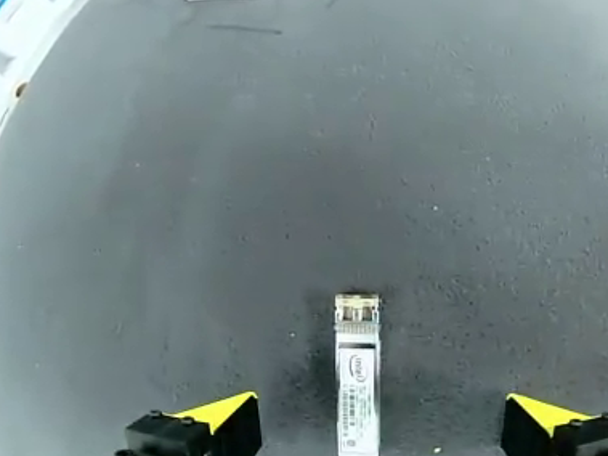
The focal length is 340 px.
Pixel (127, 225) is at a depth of 14.6 centimeters.
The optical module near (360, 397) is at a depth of 9.5 centimeters.
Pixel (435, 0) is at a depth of 13.6 centimeters.
